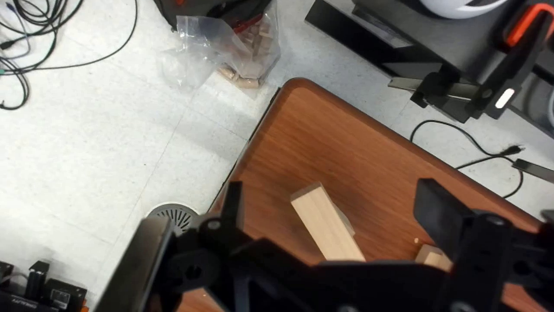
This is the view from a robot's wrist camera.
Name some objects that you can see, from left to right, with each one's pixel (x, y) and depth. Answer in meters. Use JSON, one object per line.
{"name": "black cable", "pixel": [50, 19], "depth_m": 1.024}
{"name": "round metal vent", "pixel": [181, 216], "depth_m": 1.207}
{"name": "wooden block", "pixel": [227, 72], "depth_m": 1.023}
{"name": "clear plastic bag", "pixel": [246, 58], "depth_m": 0.963}
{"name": "wooden block", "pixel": [252, 69], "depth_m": 0.996}
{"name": "wooden block", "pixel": [256, 43], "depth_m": 0.982}
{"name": "wooden block", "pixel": [264, 30], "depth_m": 0.974}
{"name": "wooden block", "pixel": [266, 43], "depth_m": 0.984}
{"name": "wooden block", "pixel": [320, 215], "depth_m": 0.272}
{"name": "black cable", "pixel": [513, 149], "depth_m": 1.107}

